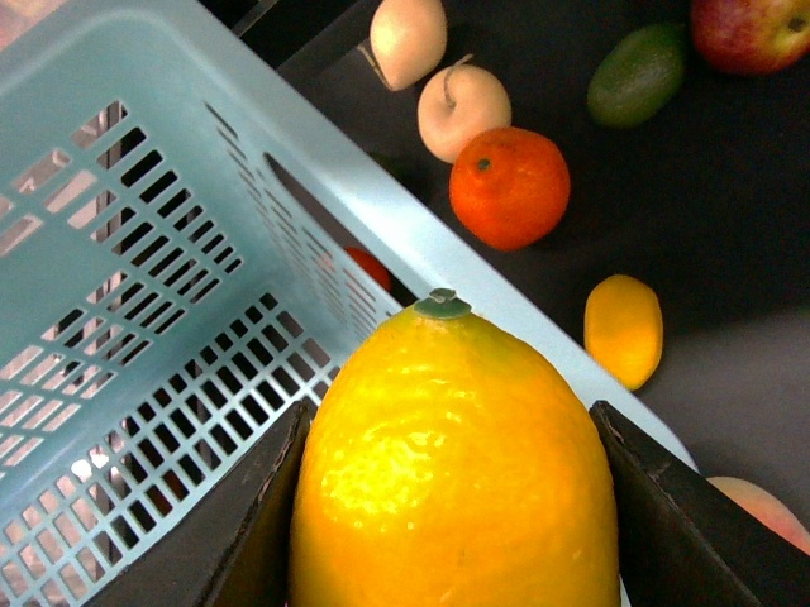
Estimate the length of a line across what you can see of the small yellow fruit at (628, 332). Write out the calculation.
Actual span ≈ 5.1 cm
Edges: (584, 332), (663, 332)
Span in the image = 663 - 584 = 79 px
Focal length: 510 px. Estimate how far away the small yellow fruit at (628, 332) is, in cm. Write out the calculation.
Depth = focal length * actual span / span in the image = 510 * 5.1 / 79 = 32.9 cm
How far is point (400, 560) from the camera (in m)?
0.07
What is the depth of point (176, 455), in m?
0.32
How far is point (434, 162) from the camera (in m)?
0.50
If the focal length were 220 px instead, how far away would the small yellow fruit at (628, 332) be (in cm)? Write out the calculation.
Depth = focal length * actual span / span in the image = 220 * 5.1 / 79 = 14.2 cm
